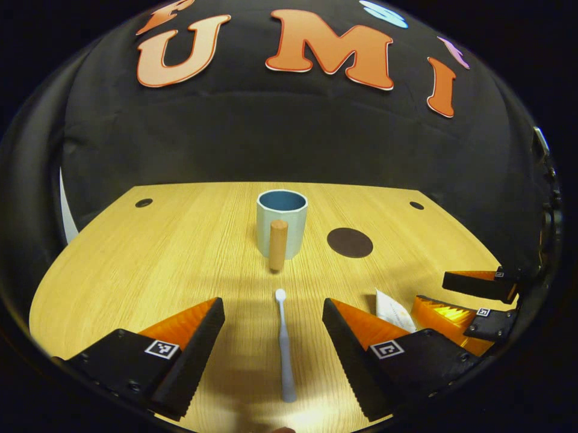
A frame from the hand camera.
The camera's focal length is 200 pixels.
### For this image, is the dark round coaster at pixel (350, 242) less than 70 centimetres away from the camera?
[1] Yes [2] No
1

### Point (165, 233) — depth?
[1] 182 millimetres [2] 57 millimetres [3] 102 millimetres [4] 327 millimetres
4

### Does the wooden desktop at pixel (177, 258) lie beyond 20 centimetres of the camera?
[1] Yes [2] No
1

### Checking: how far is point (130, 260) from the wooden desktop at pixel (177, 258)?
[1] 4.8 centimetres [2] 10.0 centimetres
2

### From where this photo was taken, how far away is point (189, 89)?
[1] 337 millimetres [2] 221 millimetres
1

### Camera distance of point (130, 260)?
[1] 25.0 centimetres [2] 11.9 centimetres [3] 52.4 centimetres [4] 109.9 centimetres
1

